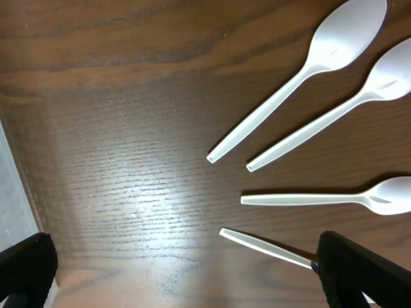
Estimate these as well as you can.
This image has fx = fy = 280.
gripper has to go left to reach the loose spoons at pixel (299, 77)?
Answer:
No
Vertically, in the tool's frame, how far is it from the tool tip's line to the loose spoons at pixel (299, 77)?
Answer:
Up 0.036 metres
